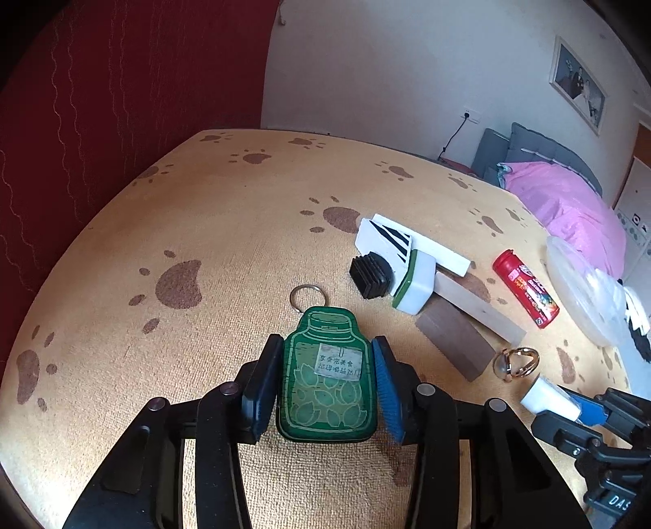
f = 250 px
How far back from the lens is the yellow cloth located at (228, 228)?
It's roughly 19.7 cm from the lens.

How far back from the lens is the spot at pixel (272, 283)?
It's roughly 16.5 cm from the lens.

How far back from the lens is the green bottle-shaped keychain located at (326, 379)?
It's roughly 9.7 cm from the lens.

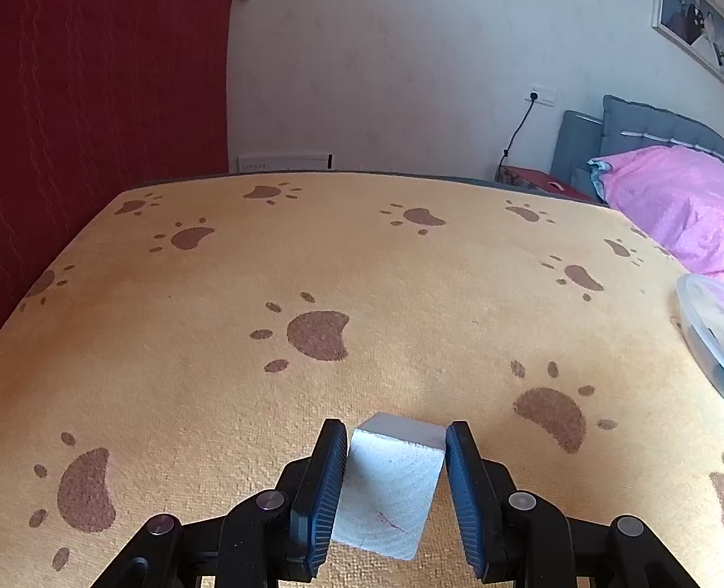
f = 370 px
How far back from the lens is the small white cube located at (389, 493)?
It's roughly 10.1 cm from the lens.

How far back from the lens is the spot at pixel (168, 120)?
It's roughly 64.8 cm from the lens.

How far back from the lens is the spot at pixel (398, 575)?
It's roughly 10.7 cm from the lens.

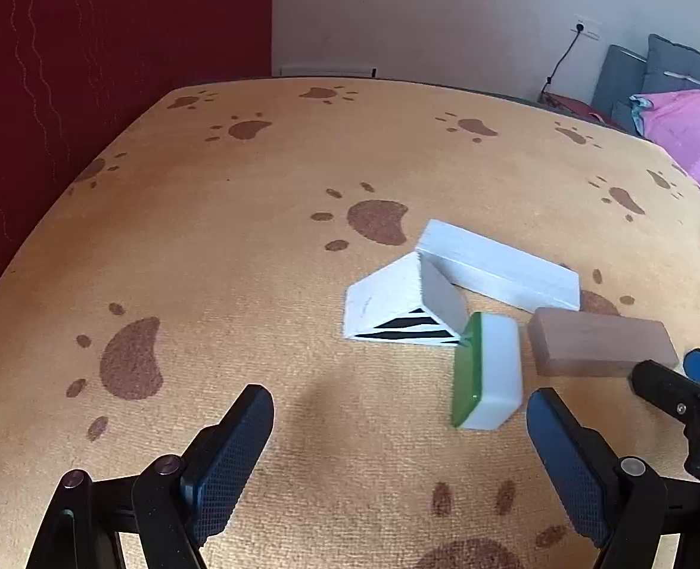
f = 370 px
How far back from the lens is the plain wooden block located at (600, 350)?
It's roughly 13.8 cm from the lens.

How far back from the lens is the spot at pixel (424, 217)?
It's roughly 21.8 cm from the lens.

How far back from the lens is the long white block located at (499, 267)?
It's roughly 17.0 cm from the lens.

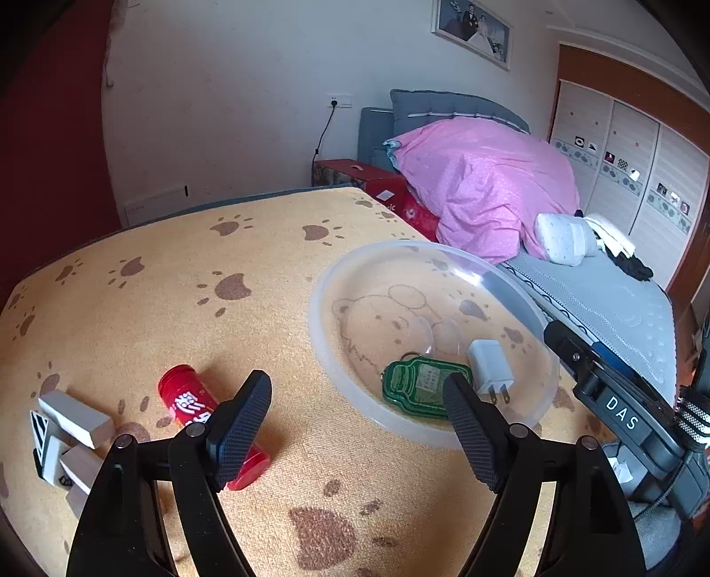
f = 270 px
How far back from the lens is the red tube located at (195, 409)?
It's roughly 13.5 cm from the lens.

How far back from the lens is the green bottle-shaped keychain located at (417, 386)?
It's roughly 17.7 cm from the lens.

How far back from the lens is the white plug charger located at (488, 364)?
It's roughly 19.3 cm from the lens.

